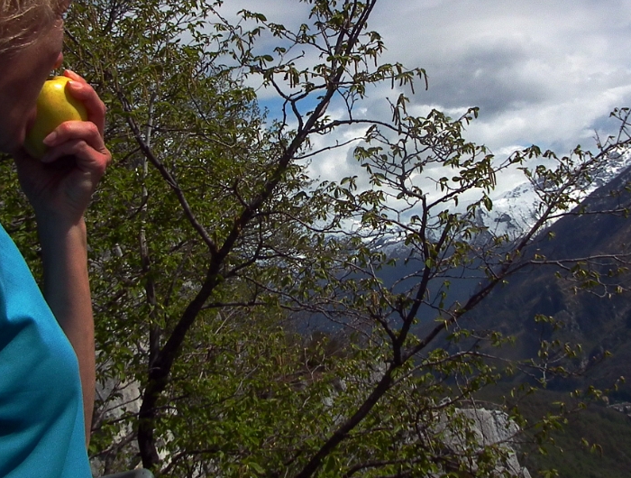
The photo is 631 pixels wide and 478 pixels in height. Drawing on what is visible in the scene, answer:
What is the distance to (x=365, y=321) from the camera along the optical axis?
7.27 metres

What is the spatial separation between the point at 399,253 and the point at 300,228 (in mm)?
999

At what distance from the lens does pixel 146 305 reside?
8101 mm

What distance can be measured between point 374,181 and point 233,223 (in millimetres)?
1463

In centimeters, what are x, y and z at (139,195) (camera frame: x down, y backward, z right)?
(-48, -828, -184)

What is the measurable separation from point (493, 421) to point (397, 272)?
1.98 m

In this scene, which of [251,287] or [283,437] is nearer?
[283,437]

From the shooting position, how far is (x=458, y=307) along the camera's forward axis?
679cm

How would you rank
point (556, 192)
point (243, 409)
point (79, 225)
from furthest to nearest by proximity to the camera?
point (243, 409) → point (556, 192) → point (79, 225)

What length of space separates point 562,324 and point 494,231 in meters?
1.14

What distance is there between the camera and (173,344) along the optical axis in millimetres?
7567

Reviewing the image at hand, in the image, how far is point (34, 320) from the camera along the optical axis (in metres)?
1.40

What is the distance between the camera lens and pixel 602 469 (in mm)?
14432

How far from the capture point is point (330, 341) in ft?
27.7

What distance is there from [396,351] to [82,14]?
4383 millimetres

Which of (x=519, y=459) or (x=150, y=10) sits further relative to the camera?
(x=150, y=10)

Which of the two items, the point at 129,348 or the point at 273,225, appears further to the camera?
the point at 129,348

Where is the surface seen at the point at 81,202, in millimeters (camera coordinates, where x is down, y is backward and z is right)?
(-102, -2100, -614)

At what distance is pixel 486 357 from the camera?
7082 millimetres

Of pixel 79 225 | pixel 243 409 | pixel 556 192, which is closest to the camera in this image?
pixel 79 225

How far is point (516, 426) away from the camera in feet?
25.3

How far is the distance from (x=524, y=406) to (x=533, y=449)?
44 centimetres

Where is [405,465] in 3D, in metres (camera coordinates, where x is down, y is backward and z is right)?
(2.17, -7.46, 0.88)
